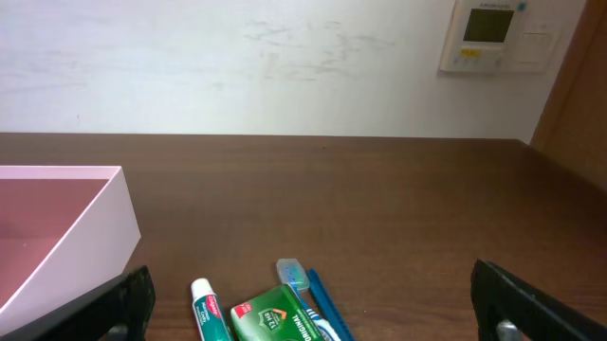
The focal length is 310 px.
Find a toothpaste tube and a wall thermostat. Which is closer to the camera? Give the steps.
Toothpaste tube: pixel (211, 313), depth ≈ 24.9 cm
Wall thermostat: pixel (496, 35), depth ≈ 56.0 cm
Compare the depths: 24.9 < 56.0
Closer: toothpaste tube
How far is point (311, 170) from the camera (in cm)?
51.2
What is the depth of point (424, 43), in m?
0.565
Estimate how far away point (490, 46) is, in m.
0.570
